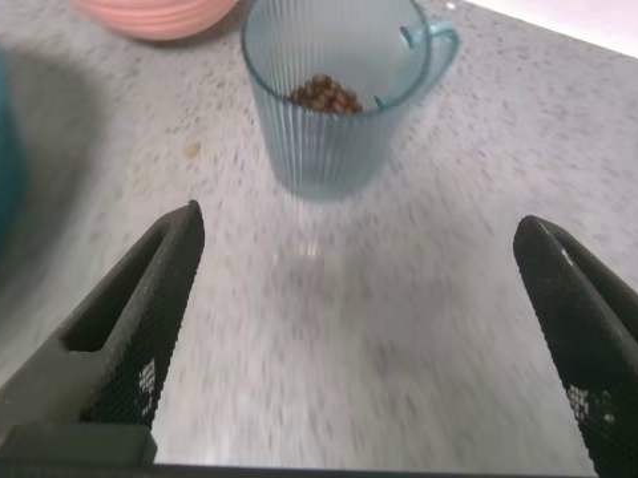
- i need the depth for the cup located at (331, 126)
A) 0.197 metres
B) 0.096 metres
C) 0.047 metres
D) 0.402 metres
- A
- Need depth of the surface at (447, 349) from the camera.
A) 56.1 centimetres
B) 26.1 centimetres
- B
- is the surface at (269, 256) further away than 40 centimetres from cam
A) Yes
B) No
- B
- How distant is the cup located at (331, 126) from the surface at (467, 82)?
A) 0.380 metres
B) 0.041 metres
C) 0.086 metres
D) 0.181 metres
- D
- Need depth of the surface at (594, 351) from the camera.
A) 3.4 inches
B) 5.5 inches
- A
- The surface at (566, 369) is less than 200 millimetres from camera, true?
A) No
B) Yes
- B
